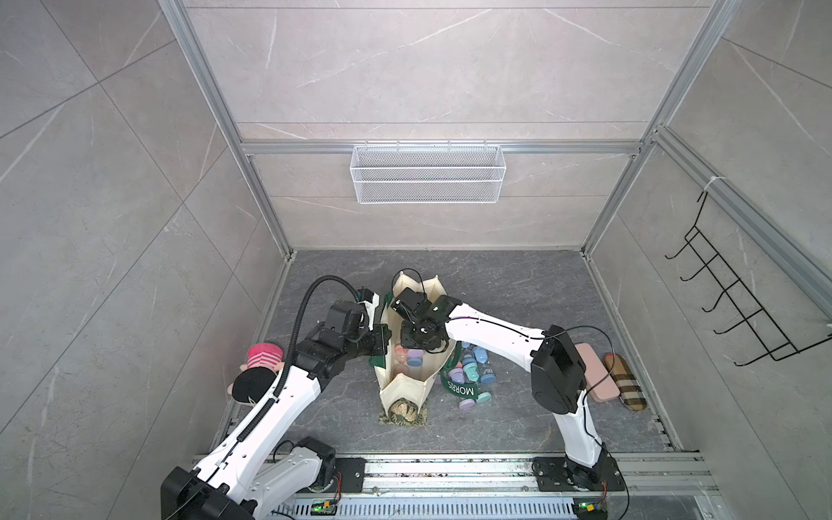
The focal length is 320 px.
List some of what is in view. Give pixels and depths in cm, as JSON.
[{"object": "teal hourglass middle pile", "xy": [469, 368], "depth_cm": 89.1}, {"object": "aluminium base rail", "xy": [383, 485], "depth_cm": 74.3}, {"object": "white wire mesh basket", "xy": [398, 180], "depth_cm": 89.9}]
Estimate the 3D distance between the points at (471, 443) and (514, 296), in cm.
50.3
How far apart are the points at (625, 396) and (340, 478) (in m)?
0.758
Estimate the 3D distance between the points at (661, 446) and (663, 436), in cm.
4.8
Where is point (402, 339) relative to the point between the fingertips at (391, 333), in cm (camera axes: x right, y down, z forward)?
2.9, 1.5, -0.7
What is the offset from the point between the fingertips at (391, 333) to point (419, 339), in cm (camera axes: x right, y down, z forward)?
7.1, 0.9, -3.8
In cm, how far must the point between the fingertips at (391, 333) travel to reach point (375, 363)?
9.7
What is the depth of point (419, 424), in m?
0.821
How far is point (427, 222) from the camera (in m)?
1.182
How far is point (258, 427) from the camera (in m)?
0.446
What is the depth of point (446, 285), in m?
1.129
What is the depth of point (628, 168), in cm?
99.1
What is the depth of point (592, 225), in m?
1.194
